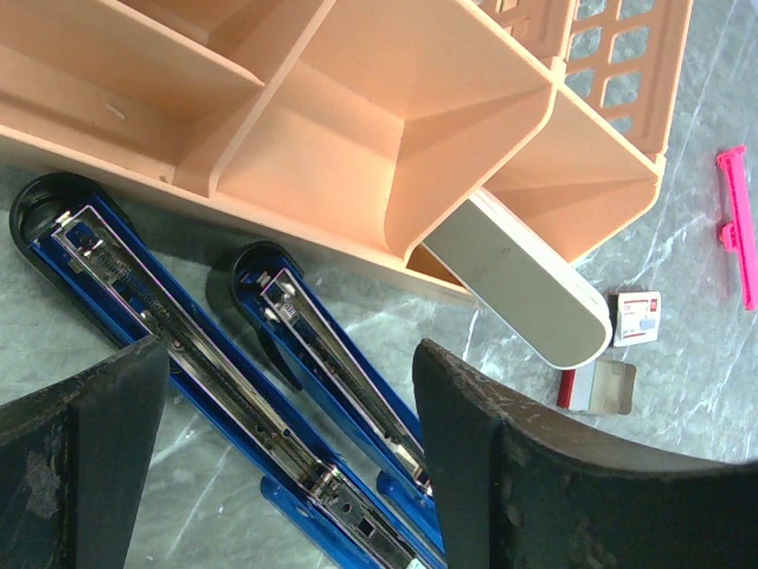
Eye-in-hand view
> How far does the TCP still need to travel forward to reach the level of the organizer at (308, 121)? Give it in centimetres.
Around 7.6 centimetres forward.
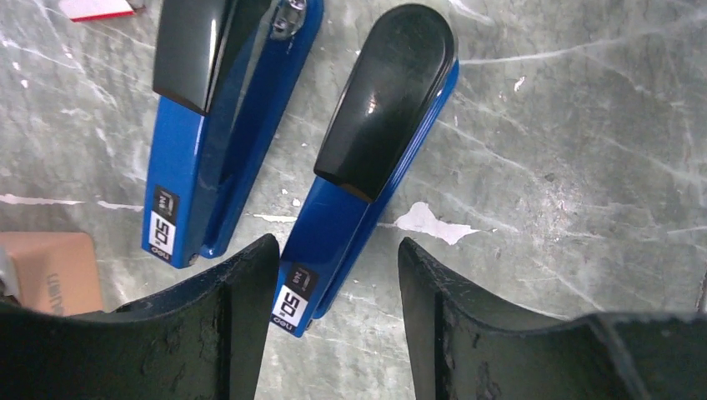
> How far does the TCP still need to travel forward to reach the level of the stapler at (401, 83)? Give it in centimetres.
Around 1.7 centimetres forward.
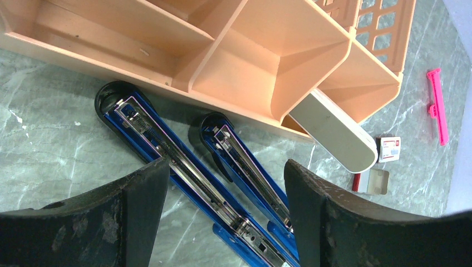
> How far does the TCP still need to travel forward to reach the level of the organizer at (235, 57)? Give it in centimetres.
Around 7.6 centimetres forward.
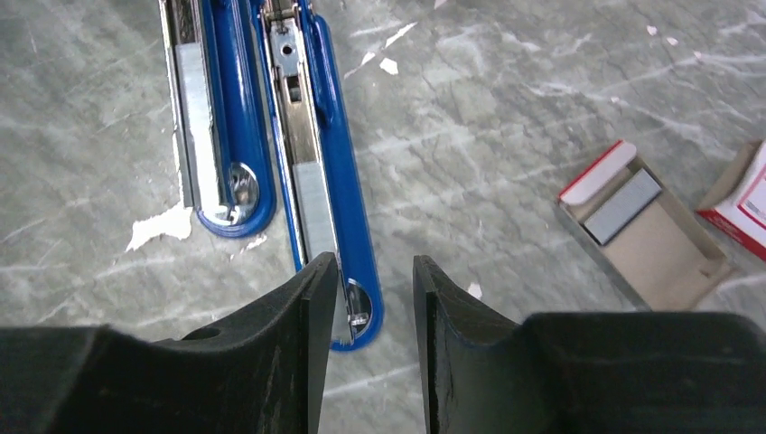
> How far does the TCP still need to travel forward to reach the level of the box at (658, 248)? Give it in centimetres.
Around 2.4 centimetres forward.
